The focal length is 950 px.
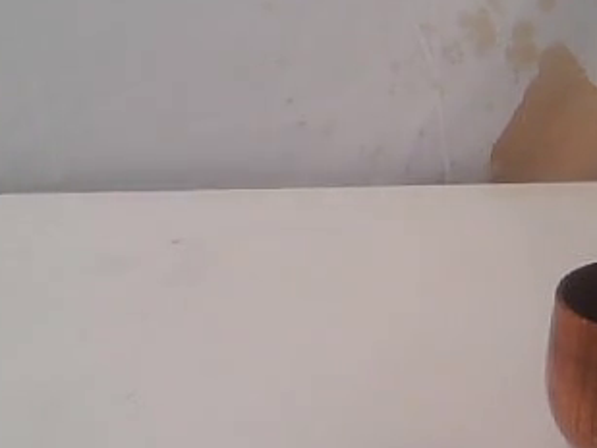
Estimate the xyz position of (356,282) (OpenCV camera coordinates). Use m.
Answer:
(0.037, 0.038, 0.605)

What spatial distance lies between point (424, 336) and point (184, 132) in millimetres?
333

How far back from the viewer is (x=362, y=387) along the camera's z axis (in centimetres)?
49.4

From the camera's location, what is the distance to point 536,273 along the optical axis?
23.20 inches

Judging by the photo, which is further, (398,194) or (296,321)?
(398,194)

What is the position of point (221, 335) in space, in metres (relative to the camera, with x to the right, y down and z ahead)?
(-0.045, 0.065, 0.562)

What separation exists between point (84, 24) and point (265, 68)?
0.142 m

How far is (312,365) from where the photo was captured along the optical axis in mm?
519

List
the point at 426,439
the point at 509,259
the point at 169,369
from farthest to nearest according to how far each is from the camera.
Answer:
the point at 509,259 → the point at 169,369 → the point at 426,439

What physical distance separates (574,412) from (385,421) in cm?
10.2

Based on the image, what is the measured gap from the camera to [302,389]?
1.636ft

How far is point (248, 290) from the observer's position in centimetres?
61.0

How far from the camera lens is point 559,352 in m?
0.398

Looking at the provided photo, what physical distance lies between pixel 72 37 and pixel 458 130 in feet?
1.012

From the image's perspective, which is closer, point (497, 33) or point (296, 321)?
point (296, 321)

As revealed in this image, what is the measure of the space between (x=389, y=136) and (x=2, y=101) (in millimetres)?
313

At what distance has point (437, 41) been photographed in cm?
71.7

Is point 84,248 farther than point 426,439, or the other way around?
point 84,248

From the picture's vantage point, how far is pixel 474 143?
748mm

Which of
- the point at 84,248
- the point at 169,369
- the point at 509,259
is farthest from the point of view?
the point at 84,248

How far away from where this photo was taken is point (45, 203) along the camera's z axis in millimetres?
791

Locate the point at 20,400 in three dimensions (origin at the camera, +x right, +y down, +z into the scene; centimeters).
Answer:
(-14.5, 9.4, 52.1)

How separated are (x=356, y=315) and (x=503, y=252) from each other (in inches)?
4.82
